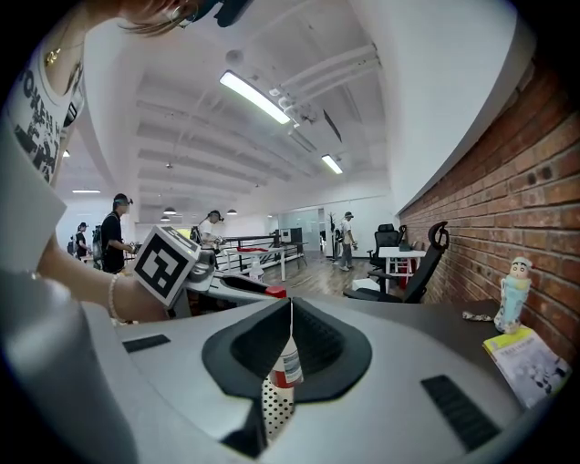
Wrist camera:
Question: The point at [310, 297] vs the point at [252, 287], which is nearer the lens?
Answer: The point at [252, 287]

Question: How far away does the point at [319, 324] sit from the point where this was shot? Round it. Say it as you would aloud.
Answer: Three inches

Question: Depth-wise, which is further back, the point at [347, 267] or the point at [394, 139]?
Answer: The point at [347, 267]

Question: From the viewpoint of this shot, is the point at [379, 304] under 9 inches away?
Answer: No

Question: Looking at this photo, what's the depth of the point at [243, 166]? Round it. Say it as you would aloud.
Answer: One hundred seventy-three inches

